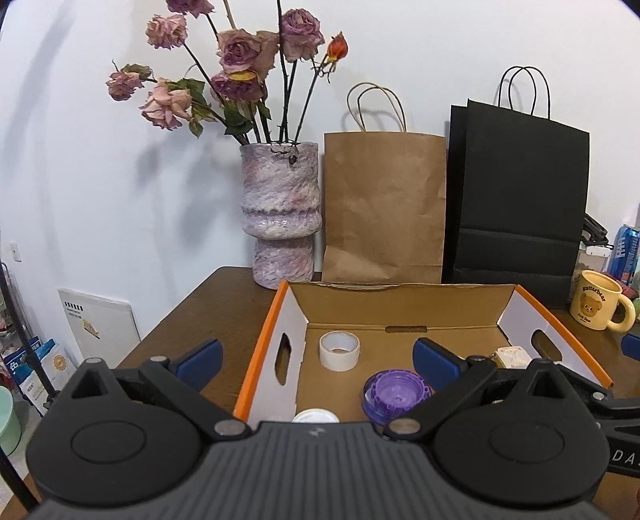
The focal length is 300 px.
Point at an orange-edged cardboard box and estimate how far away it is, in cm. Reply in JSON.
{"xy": [294, 320], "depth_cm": 34.0}
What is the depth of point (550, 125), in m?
0.323
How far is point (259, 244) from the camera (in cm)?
47.9
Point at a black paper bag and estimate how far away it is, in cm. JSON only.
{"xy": [520, 200], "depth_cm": 37.4}
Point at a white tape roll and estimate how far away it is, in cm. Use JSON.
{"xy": [339, 355], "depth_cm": 30.2}
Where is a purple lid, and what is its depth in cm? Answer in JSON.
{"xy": [394, 396], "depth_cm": 24.5}
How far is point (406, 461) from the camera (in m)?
0.048
